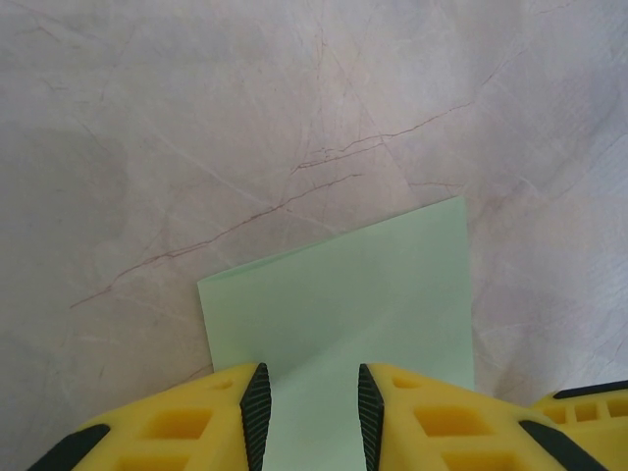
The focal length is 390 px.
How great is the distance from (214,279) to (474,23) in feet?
0.381

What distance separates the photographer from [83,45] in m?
0.067

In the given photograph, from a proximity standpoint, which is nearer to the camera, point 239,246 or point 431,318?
point 239,246

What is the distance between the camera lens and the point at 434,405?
6.9 cm

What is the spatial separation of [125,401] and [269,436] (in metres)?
0.038

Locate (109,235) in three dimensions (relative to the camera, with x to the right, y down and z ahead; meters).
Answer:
(-0.038, 0.000, 0.072)

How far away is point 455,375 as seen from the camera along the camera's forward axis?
0.140 meters

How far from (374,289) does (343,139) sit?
0.044 metres

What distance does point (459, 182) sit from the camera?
12.9 cm

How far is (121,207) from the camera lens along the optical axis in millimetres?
73

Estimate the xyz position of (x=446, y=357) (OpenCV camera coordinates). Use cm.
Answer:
(4.9, 4.3, 13.6)

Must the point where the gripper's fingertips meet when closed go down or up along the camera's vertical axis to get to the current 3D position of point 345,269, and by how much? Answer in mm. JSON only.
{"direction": "up", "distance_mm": 26}

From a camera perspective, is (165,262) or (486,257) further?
(486,257)

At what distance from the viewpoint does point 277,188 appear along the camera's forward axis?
3.59 inches

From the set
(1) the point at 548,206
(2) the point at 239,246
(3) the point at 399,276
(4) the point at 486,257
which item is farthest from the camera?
(1) the point at 548,206

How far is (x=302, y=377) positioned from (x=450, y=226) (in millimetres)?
69

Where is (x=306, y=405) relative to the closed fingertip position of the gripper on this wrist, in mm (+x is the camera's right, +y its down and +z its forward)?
(-1, 10, 10)

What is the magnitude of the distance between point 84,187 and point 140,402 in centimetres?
4.0

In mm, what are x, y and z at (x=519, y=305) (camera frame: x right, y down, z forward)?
(89, 29, 161)

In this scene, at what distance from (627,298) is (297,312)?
0.788 feet

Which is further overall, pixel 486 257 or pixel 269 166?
pixel 486 257

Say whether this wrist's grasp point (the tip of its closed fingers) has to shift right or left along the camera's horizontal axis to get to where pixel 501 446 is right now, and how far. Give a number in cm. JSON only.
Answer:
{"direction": "right", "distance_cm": 2.8}

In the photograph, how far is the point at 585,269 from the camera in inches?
7.63

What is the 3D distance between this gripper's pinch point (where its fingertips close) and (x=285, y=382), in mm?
9

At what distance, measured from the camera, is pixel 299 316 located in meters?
0.099

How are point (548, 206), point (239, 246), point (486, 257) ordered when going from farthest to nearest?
1. point (548, 206)
2. point (486, 257)
3. point (239, 246)

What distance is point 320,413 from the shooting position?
4.17 inches
